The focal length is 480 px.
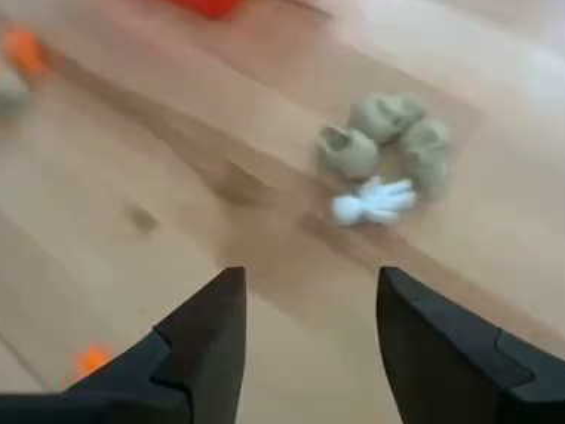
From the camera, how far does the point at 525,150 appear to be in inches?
8.44

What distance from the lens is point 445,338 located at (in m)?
0.074

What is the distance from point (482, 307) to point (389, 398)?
51mm

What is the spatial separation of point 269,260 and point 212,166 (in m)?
0.057

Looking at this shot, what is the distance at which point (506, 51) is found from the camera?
23.7cm

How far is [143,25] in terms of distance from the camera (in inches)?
11.20

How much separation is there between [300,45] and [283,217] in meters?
0.100

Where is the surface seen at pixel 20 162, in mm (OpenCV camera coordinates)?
(-141, -27, 257)

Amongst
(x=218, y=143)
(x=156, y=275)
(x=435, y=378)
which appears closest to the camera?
(x=435, y=378)

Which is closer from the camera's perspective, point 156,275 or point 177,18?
point 156,275

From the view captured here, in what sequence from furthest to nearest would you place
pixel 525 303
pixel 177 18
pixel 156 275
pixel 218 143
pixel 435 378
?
pixel 177 18 → pixel 218 143 → pixel 156 275 → pixel 525 303 → pixel 435 378

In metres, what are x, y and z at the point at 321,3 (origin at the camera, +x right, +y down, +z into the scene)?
(0.021, -0.116, 0.269)

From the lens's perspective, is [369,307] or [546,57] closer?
[369,307]

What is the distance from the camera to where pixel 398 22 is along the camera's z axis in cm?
25.5

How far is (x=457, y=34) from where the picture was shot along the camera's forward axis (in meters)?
0.246

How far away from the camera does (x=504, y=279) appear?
194 millimetres

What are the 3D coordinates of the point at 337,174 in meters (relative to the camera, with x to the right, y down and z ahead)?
(0.025, -0.017, 0.225)

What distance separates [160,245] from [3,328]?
8.1 centimetres

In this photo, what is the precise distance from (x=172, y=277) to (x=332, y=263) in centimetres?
7.2

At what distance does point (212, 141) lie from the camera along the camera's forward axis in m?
0.243

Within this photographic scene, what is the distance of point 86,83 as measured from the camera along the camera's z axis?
27.3 centimetres

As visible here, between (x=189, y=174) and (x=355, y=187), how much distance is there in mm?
81
